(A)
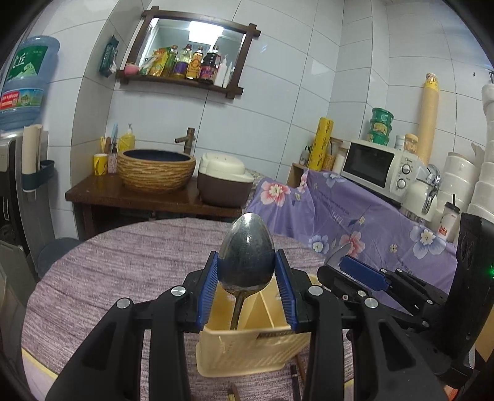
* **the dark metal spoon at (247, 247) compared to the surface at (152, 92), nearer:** the dark metal spoon at (247, 247)
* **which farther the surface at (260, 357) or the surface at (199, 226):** the surface at (199, 226)
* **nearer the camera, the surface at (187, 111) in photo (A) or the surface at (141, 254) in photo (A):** the surface at (141, 254) in photo (A)
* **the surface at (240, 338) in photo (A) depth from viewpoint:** 5.1 inches
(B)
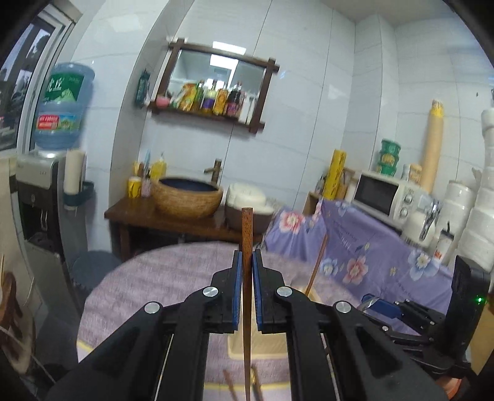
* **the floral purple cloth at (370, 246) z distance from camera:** 31.2 inches
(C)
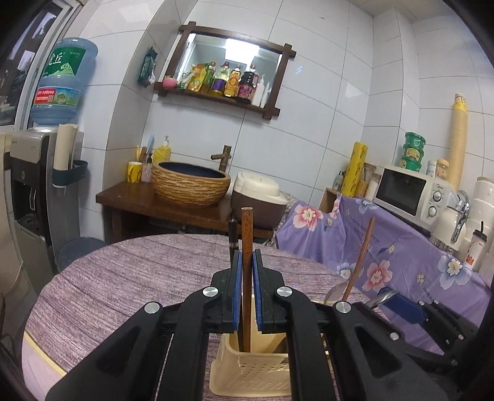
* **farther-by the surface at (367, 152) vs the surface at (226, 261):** 25.4 inches
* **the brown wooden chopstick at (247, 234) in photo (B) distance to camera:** 4.4 inches
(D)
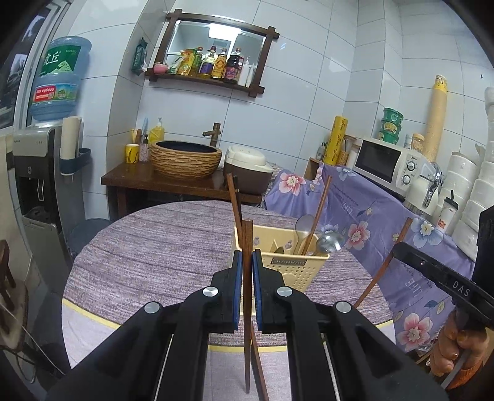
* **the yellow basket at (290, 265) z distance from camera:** 10.0 inches
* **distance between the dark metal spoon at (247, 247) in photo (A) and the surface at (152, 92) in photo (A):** 45.1 inches
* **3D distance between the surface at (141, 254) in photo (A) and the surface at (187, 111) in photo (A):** 35.5 inches
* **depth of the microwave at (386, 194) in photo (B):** 33.4 inches
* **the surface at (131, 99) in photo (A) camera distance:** 32.1 inches
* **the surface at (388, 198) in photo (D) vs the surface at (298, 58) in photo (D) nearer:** the surface at (388, 198) in photo (D)
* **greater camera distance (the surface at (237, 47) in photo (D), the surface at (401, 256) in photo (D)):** the surface at (237, 47) in photo (D)
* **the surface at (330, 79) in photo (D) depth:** 44.5 inches
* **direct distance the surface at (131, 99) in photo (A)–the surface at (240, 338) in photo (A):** 47.7 inches
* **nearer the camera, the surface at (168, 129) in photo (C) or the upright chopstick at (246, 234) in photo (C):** the upright chopstick at (246, 234) in photo (C)
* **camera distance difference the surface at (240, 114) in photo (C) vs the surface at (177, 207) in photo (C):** 12.2 inches
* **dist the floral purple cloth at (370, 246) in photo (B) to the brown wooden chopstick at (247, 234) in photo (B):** 36.8 inches
